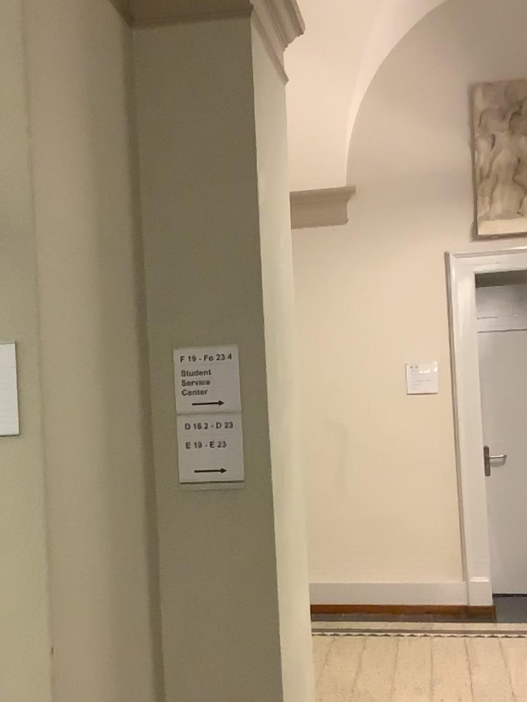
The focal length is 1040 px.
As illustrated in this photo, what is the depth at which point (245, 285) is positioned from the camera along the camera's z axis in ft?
10.6

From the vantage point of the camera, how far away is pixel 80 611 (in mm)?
2480

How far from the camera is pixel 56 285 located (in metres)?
2.46

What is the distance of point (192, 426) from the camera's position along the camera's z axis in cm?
320

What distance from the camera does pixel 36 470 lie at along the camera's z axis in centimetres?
234

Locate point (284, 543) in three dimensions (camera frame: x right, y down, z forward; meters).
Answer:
(0.07, 0.61, 3.29)

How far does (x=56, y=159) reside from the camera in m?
2.51

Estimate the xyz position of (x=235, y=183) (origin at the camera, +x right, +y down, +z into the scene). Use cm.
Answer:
(-9, -52, 322)

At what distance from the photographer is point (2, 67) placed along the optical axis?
7.65 ft

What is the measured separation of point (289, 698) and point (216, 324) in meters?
1.18

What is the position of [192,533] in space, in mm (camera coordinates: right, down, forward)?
(-221, 568, 3204)

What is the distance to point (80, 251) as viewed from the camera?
2624mm

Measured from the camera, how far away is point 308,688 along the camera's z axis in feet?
10.8
